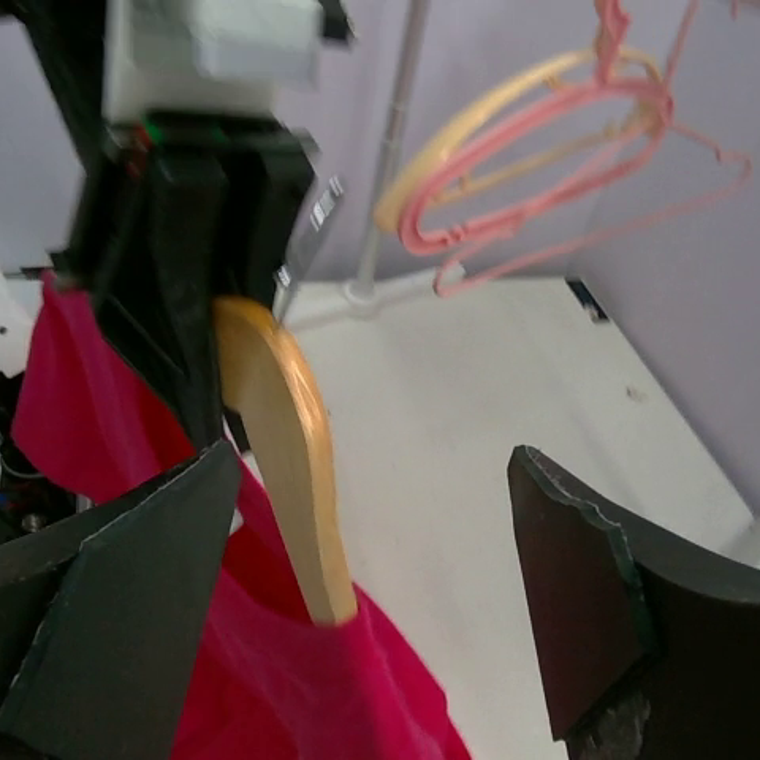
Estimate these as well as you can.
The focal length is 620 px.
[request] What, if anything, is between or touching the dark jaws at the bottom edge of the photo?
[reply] The left jaw appears to be against or just in front of a bright pinkish-red cloth, and nothing is clearly gripped between the two jaws.
[request] Do I correct left or right to get aligned with the red cloth at (288, 681)?
[reply] left
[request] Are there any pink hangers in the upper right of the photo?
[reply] Yes, there are.
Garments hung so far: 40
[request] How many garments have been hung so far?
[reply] So far, 40 garments have been hung.
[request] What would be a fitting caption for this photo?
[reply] A robot's wrist view of a pinkish-red garment on a wooden hanger, with empty hangers in the background.
